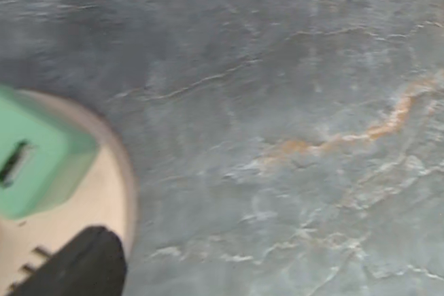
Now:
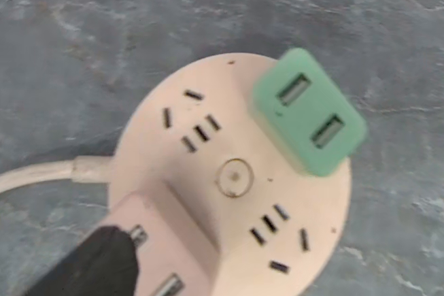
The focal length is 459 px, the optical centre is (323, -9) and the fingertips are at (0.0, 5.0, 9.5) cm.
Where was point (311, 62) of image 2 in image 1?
out of view
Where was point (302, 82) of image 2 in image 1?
out of view
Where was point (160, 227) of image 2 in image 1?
out of view
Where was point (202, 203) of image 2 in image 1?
out of view
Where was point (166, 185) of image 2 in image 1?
out of view
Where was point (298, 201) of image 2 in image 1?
[62, 233]
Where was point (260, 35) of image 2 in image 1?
[4, 61]
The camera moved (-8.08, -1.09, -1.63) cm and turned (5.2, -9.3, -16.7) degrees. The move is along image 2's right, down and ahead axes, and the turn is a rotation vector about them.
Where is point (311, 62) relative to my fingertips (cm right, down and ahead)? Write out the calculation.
Same point in image 1: out of view, so can't triangulate
Estimated depth ≈ 16.7 cm
Right of the camera ≈ -0.5 cm
Down from the camera ≈ 2.4 cm
Offset = (right, down, depth) - fingertips = (-0.5, 2.4, 16.7) - (0.0, 5.0, 9.5) = (-0.5, -2.6, 7.2) cm
If I closed now, would that point be between the fingertips? no
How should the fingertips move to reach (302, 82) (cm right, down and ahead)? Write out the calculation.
Same point in image 1: out of view, so can't triangulate
Estimated depth ≈ 16.7 cm
Right of the camera ≈ -0.8 cm
Down from the camera ≈ 3.1 cm
Offset = (right, down, depth) - fingertips = (-0.8, 3.1, 16.7) - (0.0, 5.0, 9.5) = (-0.8, -1.9, 7.2) cm
If I closed now, would that point be between the fingertips? no
